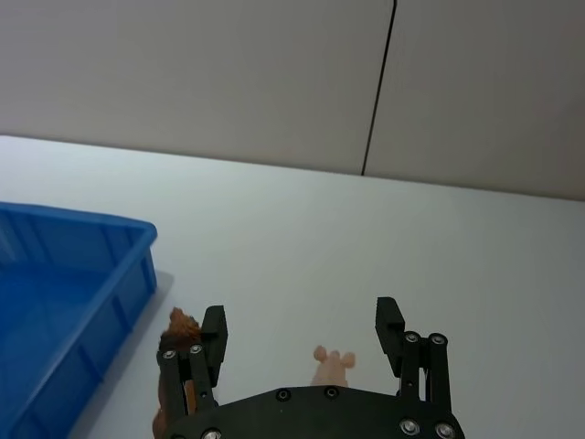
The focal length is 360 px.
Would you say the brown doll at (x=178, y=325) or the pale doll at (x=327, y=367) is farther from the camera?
the pale doll
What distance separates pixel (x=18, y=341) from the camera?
about 30 cm
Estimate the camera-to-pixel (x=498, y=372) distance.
about 31 cm
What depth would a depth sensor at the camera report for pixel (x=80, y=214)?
about 34 cm
